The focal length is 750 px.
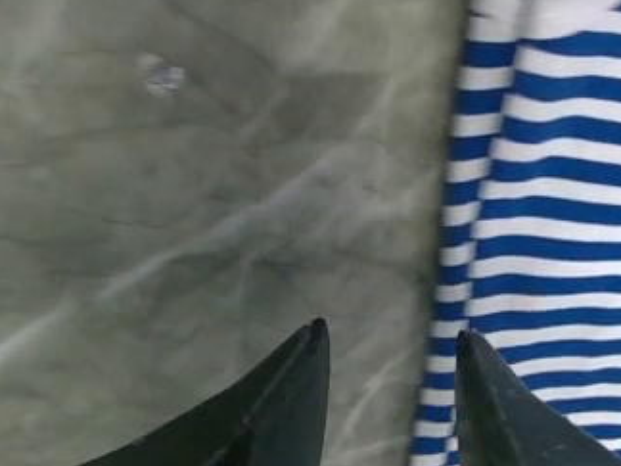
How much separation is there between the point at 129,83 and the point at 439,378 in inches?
3.92

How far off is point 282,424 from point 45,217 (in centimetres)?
5.7

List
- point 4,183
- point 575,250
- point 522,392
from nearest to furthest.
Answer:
point 522,392, point 4,183, point 575,250

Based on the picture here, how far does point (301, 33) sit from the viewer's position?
13.5 centimetres

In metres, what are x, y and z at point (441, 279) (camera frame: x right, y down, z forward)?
(0.030, 0.010, 0.168)

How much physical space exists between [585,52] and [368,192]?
0.055 m

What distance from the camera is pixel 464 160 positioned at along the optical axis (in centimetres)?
15.7

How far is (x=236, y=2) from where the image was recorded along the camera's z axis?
5.09 inches

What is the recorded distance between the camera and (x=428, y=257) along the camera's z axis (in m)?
0.166

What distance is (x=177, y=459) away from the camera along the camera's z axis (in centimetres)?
8.4

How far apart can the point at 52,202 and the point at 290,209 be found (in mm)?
42

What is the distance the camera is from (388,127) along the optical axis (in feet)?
0.488

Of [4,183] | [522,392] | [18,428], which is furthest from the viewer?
[18,428]

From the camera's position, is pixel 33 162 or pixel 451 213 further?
pixel 451 213

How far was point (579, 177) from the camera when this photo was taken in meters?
0.167

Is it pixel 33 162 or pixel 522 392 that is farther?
pixel 33 162

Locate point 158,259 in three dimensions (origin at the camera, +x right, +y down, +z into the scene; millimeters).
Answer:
(-28, 5, 144)

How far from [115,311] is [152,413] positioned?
26 mm

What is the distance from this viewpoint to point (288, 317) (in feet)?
0.524

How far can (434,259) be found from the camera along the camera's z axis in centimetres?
16.6

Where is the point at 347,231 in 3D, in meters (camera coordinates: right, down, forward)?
(0.008, 0.000, 0.156)

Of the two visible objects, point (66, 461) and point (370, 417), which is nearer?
point (66, 461)
